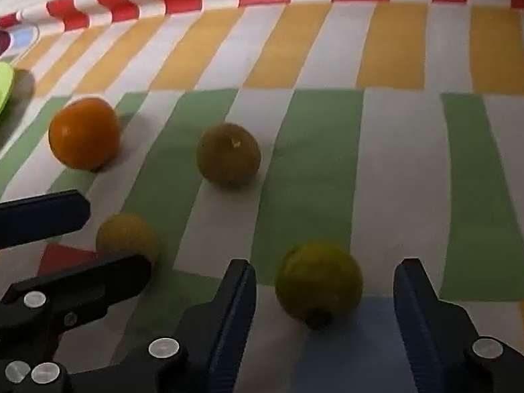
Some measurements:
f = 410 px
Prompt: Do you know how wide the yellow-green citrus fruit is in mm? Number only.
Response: 28

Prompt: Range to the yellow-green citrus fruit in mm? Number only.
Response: 121

